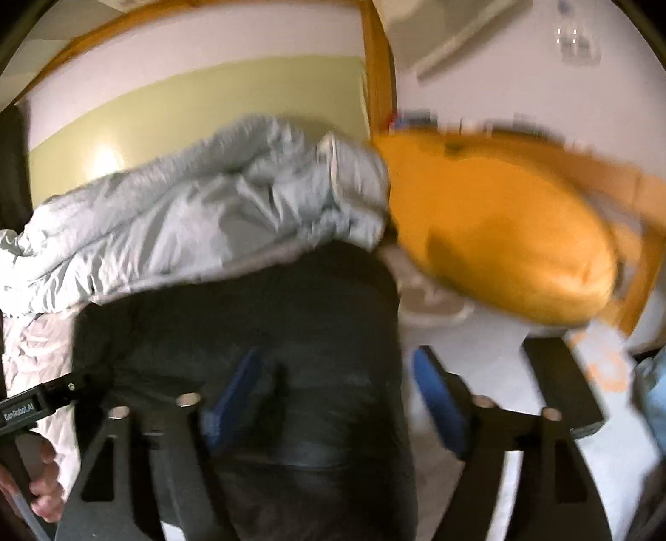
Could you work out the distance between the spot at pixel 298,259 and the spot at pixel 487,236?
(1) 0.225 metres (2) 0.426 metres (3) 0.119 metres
(1)

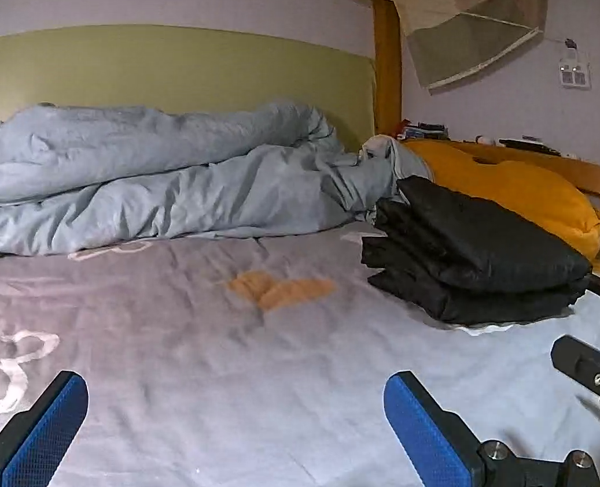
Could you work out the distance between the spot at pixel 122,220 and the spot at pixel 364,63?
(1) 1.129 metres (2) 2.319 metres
(1)

